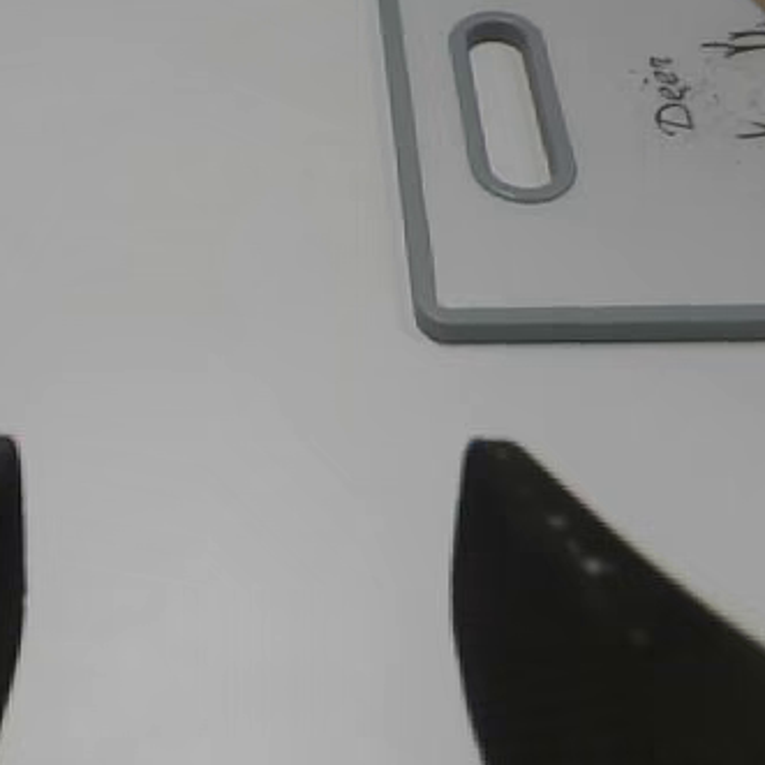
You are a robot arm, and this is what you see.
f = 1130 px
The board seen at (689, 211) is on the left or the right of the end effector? right
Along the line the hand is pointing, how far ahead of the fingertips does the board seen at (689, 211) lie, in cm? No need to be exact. 30
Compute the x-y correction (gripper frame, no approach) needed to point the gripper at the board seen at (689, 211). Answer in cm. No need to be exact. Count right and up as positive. [17, -7]
